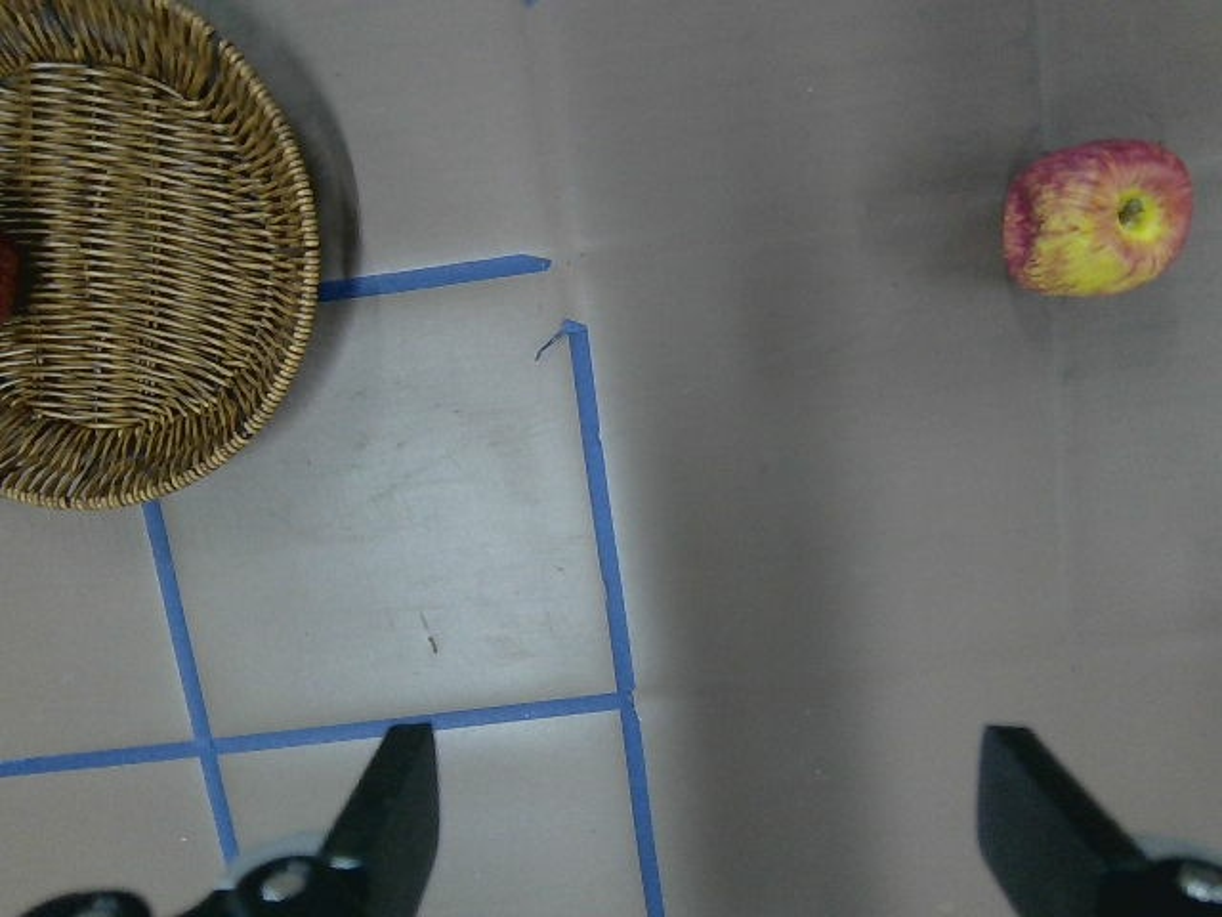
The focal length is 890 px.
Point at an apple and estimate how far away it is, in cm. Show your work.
Position in the image: (1096, 220)
Opposite edges: (1097, 142), (1097, 295)
Size in the image = 295 − 142 = 153 px
True size ≈ 6.5 cm
Depth = focal length × true size ÷ size in the image = 890 × 6.5 ÷ 153 = 37.8 cm
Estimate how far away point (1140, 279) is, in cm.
38.7
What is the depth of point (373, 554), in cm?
48.0
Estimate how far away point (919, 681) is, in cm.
48.8
